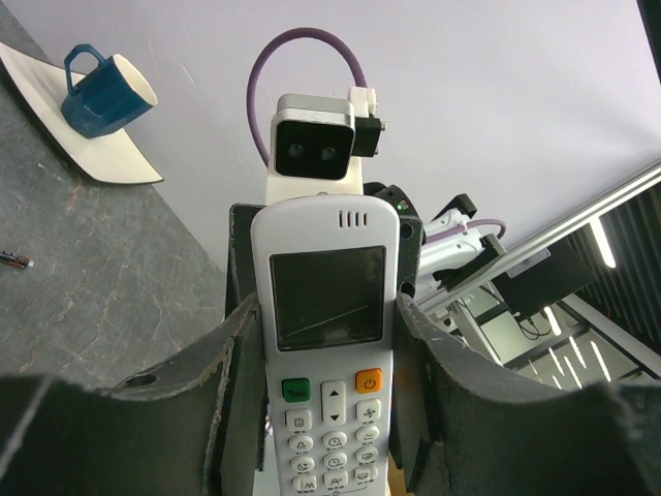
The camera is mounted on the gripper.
For the surface at x=642, y=151 versus the surface at x=103, y=37, closer to the camera is the surface at x=103, y=37.
For the surface at x=490, y=142 versus the surface at x=610, y=314, closer to the camera is the surface at x=490, y=142.
The estimated depth of the surface at x=639, y=55 from the camera is 0.772m.
The surface at x=585, y=95 is at a depth of 0.791m.
